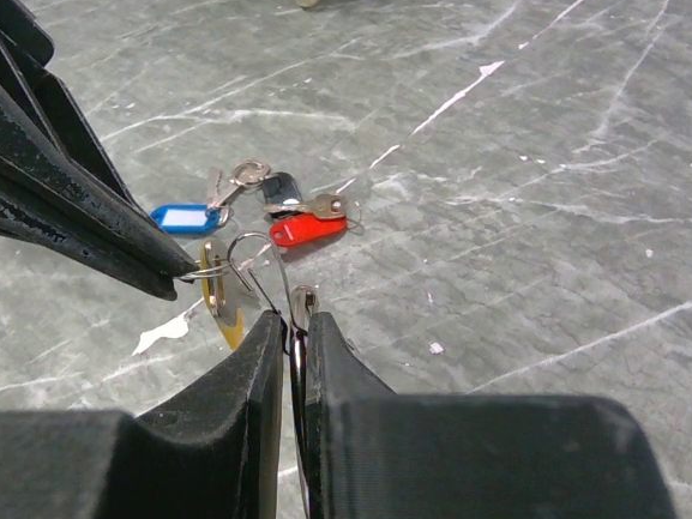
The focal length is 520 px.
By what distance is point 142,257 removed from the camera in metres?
0.121

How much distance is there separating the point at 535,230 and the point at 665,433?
4.77 inches

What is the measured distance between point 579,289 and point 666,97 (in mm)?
169

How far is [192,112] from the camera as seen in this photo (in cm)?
39.6

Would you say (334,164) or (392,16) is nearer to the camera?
(334,164)

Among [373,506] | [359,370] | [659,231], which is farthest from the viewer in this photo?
[659,231]

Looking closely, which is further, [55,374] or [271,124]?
[271,124]

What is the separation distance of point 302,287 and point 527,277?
0.409 ft

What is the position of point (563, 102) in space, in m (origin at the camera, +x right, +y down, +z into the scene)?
(0.148, -0.108, 0.362)

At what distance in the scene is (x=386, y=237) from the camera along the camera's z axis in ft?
1.029

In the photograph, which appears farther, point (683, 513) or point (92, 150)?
point (683, 513)

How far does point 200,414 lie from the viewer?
0.075 metres

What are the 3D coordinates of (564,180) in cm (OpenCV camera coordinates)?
(13.4, -4.9, 32.5)

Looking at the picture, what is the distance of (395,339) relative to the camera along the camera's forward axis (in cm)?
27.8

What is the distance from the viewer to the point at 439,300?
0.288m

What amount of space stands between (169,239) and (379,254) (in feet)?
0.628

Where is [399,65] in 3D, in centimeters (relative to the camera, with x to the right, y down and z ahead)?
(4.1, -14.9, 40.1)

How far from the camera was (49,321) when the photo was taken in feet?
0.996

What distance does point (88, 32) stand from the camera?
0.475m

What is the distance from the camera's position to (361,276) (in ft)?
0.988

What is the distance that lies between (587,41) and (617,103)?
69 millimetres

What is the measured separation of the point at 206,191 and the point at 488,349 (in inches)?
8.14

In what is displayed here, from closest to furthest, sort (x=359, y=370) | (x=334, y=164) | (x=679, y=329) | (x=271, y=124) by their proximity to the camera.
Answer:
(x=359, y=370), (x=679, y=329), (x=334, y=164), (x=271, y=124)
